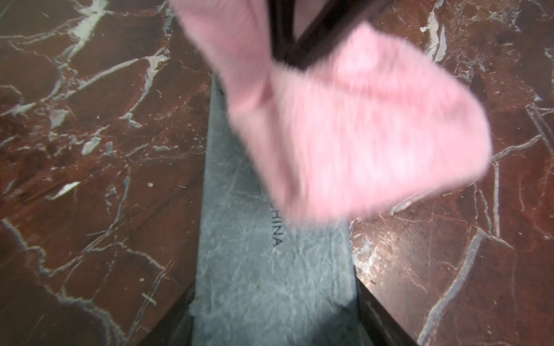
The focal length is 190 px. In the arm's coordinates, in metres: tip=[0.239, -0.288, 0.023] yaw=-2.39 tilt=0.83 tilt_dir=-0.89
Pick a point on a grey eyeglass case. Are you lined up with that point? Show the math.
Grey eyeglass case: pixel (270, 269)
Where the gripper would land, going straight down: (276, 281)
Error right in the image ≈ -0.004 m
Error up in the image ≈ 0.007 m
Image right, in the arm's axes = (cos(yaw), sin(yaw)) = (cos(-2.39), sin(-2.39)) = (-0.731, -0.683)
Image up, in the arm's axes = (-sin(yaw), cos(yaw)) = (0.683, -0.731)
Move = error right · image right + error up · image up = -0.004 · (-0.731, -0.683) + 0.007 · (0.683, -0.731) = (0.008, -0.002) m
Target = tip + move = (0.239, -0.288) + (0.008, -0.002) = (0.247, -0.290) m
Length of the move = √(0.008² + (-0.002)²) = 0.008 m
Lined up (within 0.02 m)? 0.008 < 0.02, so yes
